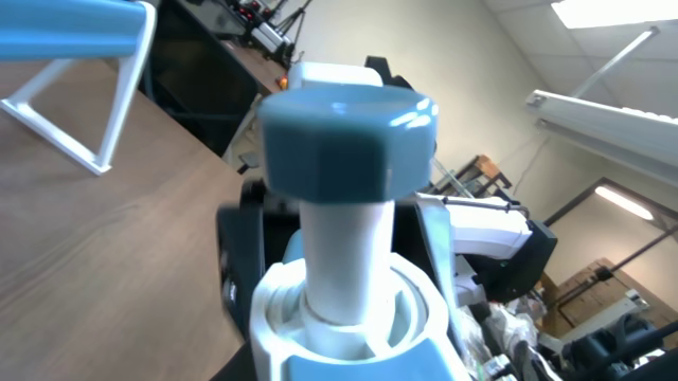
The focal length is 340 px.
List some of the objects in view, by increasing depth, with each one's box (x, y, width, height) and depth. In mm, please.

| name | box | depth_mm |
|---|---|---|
| black monitor | [140, 0, 120, 156] | 1131 |
| clear plastic bag | [486, 303, 51, 56] | 1193 |
| white ceiling light | [595, 186, 59, 34] | 3302 |

